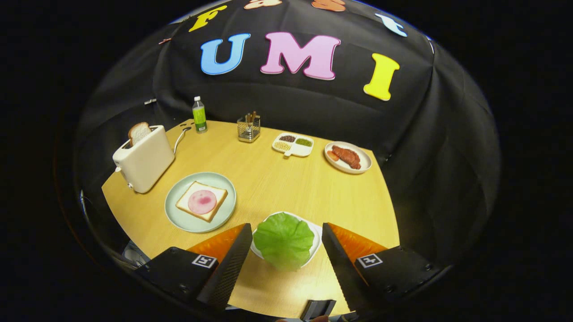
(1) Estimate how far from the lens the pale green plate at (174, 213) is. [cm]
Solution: 25.1cm
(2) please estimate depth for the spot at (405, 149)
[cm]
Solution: 65.9cm
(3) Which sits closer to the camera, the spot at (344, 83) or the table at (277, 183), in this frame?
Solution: The table at (277, 183)
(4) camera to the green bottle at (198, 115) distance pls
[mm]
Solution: 554mm
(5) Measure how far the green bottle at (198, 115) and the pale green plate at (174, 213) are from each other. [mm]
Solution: 531mm
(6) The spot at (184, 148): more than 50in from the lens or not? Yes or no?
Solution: No
